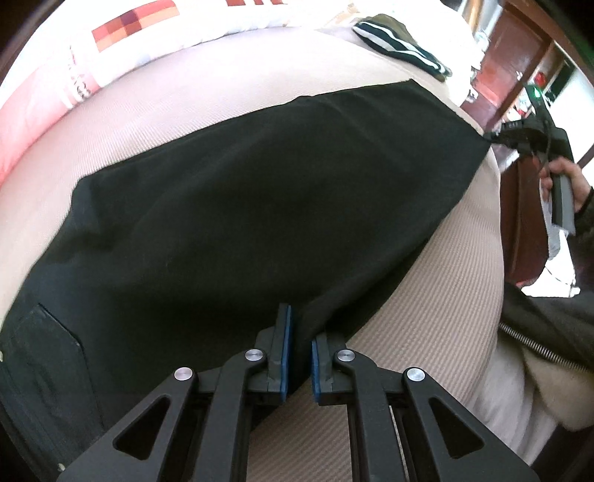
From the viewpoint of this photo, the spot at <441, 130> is 24.1 centimeters away.
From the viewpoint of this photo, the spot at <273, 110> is 19.3 centimeters away.
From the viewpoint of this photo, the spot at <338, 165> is 17.6 centimeters away.
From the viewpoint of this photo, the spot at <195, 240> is 13.3 centimeters away.
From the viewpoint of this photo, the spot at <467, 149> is 23.4 centimeters away.
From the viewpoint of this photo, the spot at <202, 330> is 11.7 centimeters away.
